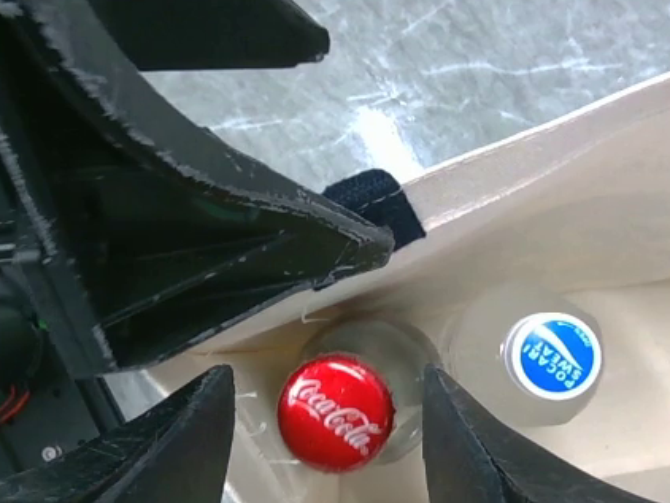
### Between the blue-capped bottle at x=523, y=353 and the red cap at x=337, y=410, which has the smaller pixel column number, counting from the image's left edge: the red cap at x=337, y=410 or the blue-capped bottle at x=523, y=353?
the red cap

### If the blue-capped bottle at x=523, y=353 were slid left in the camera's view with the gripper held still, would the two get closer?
yes

